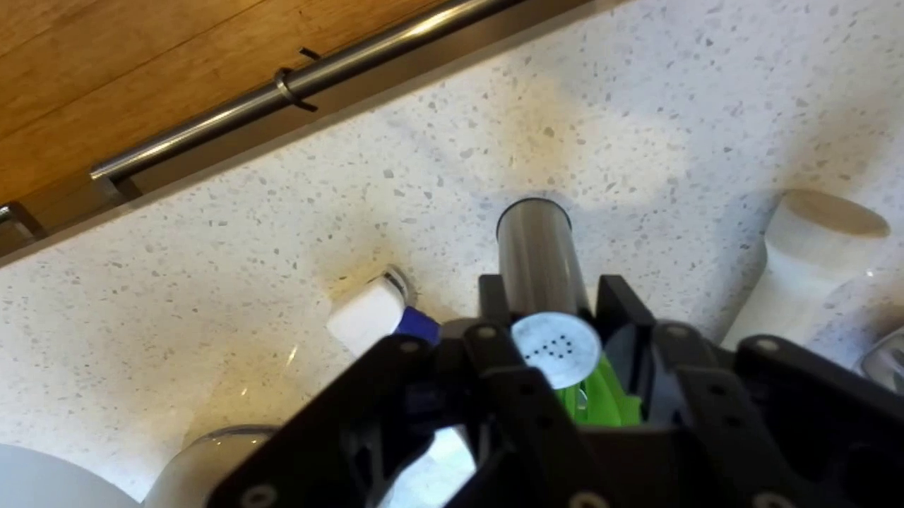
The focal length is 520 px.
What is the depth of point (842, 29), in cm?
19.9
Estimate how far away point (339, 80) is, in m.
0.295
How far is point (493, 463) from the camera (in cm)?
8.8
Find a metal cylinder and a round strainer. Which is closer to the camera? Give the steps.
Metal cylinder: pixel (538, 258), depth ≈ 18.0 cm
Round strainer: pixel (556, 339), depth ≈ 15.7 cm
Comparison: 15.7 < 18.0
Closer: round strainer
